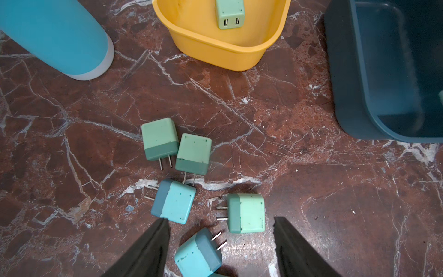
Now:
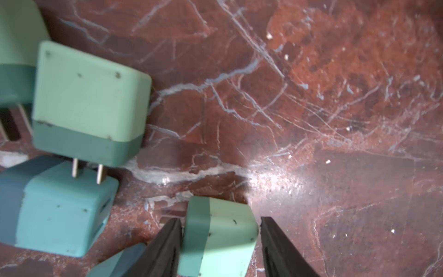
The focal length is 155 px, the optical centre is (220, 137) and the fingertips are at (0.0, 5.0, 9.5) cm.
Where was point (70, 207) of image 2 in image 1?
[185, 194]
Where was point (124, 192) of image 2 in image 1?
[197, 197]
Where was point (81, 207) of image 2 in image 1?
[189, 193]
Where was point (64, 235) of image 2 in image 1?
[180, 209]
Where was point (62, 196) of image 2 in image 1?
[182, 189]
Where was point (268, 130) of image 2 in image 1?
[262, 157]
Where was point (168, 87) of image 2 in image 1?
[217, 144]
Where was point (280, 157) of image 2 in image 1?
[271, 170]
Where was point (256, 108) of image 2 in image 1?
[255, 148]
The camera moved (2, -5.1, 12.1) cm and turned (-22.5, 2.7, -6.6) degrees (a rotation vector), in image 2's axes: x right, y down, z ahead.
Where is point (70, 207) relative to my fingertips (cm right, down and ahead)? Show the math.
Same point in image 1: (185, 194)
Lens distortion: small
Without the rotation = (185, 194) rotated by (22.5, -2.7, 6.6) degrees = (177, 127)
Shift in x = 177 − 70 = 107 px
Pixels from centre = 177 − 220 = -43 px
Depth = (focal length × move right − pixels from centre × move ahead) / shift = (155 × 2 − (-43) × 12.1) / 107 = (310 − (-520.3)) / 107 = 830.3 / 107 = 7.8 cm
Right of the camera ≈ -7.5 cm
Down from the camera ≈ 3.3 cm
Offset = (right, down, depth) − fingertips = (-7.5, 3.3, 7.8) − (0.0, 5.0, 9.5) = (-7.5, -1.7, -1.7) cm
If I closed now, would that point be between the fingertips? no
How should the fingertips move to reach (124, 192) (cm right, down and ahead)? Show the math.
Same point in image 1: (197, 197)
Lens distortion: small
Without the rotation = (197, 197) rotated by (22.5, -2.7, 6.6) degrees = (188, 130)
Shift in x = 188 − 124 = 64 px
Pixels from centre = 188 − 220 = -32 px
Depth = (focal length × move right − pixels from centre × move ahead) / shift = (155 × 2 − (-32) × 12.1) / 64 = (310 − (-387.2)) / 64 = 697.2 / 64 = 10.9 cm
Right of the camera ≈ -6.7 cm
Down from the camera ≈ 3.6 cm
Offset = (right, down, depth) − fingertips = (-6.7, 3.6, 10.9) − (0.0, 5.0, 9.5) = (-6.7, -1.4, 1.4) cm
If I closed now, would that point be between the fingertips? no
